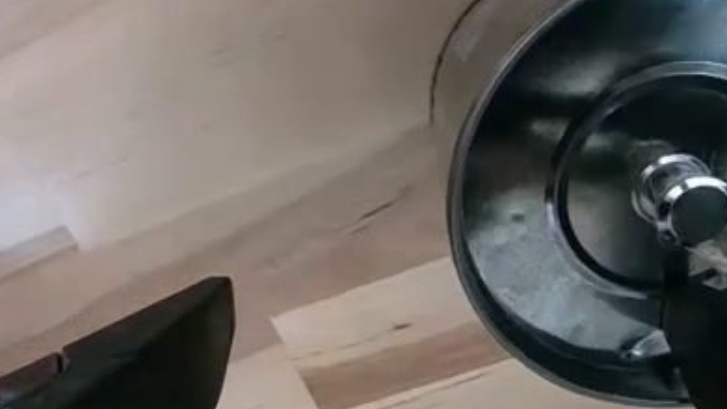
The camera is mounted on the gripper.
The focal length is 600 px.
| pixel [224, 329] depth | 103 mm. |
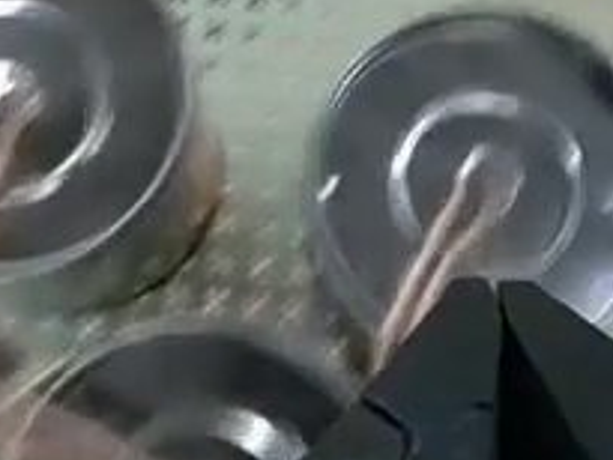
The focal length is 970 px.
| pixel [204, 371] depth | 187 mm. |
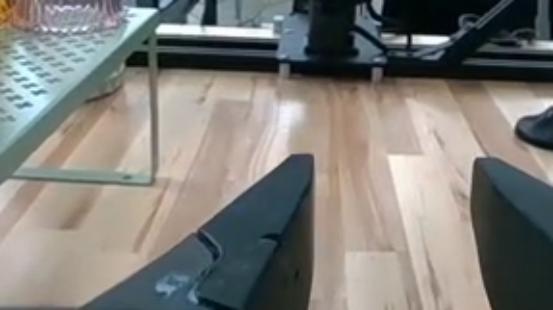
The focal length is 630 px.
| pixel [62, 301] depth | 381 mm. |
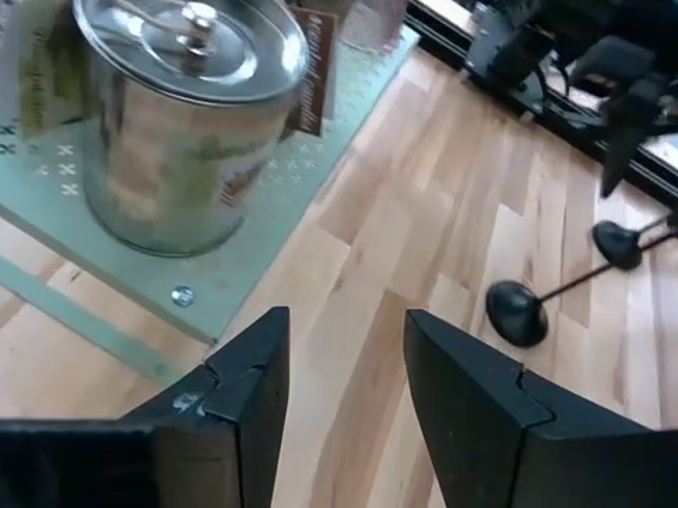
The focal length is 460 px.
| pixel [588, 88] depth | 382 mm. |
